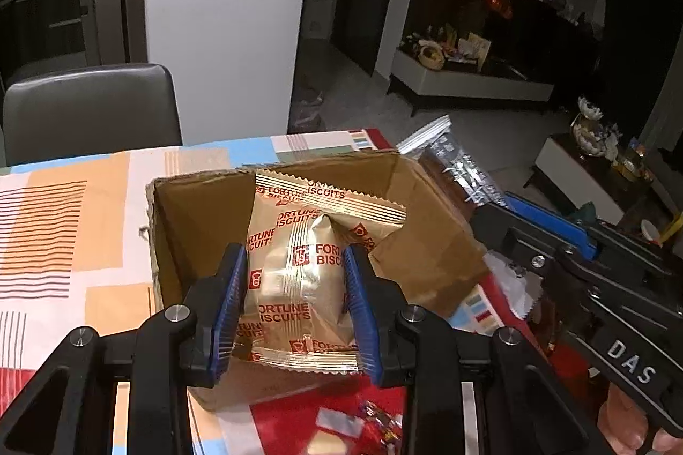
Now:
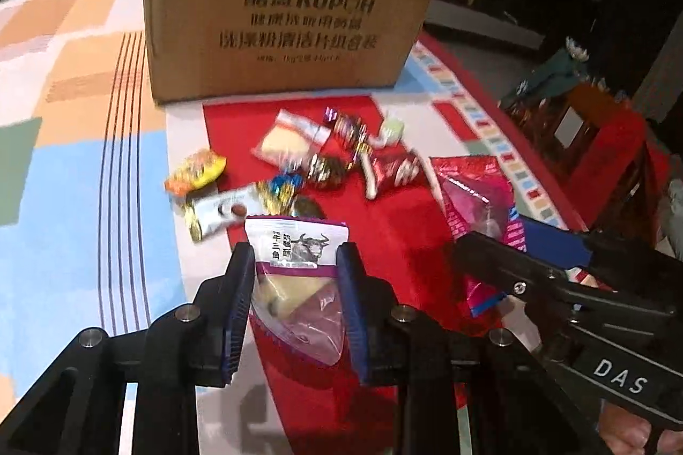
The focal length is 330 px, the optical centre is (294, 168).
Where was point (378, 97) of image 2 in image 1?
hidden
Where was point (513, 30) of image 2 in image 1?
[522, 87]
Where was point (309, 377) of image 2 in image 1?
out of view
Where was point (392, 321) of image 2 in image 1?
on the gripper
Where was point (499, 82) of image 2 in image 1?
[513, 148]
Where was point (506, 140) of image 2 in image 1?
hidden
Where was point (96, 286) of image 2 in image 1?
out of view
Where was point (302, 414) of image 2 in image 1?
out of view
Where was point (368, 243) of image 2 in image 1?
out of view
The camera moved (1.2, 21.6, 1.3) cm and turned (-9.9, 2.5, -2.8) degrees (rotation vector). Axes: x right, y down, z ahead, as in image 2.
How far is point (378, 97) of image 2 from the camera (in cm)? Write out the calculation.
Same point in image 1: hidden, so can't triangulate
Depth by eye ≈ 30.8 cm
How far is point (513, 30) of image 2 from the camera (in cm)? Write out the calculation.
Same point in image 1: (522, 87)
Lens distortion: too large to triangulate
Depth by eye ≈ 235.3 cm
